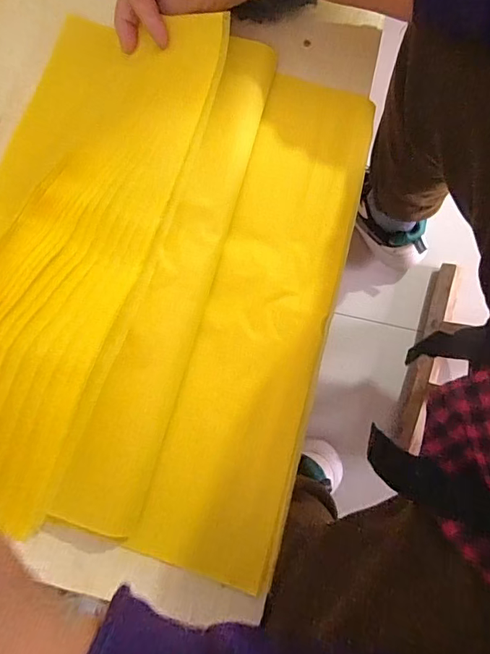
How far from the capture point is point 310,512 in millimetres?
524

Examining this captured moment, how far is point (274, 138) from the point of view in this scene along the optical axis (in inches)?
12.34

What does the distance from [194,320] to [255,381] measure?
61mm

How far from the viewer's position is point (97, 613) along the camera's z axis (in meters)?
0.207

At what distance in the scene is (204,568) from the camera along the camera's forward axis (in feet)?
0.984

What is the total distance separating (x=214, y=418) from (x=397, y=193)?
369mm

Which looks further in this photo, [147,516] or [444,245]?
[444,245]

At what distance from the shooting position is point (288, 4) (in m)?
0.305

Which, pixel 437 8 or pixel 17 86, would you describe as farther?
pixel 17 86

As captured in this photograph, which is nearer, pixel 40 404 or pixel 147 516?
pixel 40 404

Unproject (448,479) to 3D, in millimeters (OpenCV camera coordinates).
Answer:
(149, 106, 330)

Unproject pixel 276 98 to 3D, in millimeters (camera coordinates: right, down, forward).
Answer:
(25, -183, 311)

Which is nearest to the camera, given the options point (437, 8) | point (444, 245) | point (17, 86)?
point (437, 8)

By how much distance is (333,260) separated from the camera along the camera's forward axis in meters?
0.310

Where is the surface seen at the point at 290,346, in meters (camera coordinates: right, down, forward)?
(0.032, 0.011, 0.306)

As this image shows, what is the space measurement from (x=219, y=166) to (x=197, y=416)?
7.04 inches

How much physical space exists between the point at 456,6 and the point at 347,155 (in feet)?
0.393

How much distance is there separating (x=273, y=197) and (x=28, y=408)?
0.701 ft

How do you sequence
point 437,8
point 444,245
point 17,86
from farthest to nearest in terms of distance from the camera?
point 444,245 > point 17,86 > point 437,8

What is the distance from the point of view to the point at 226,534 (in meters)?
0.300

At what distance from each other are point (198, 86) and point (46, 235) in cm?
15.0

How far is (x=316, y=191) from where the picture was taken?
1.029 feet

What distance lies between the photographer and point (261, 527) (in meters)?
0.302
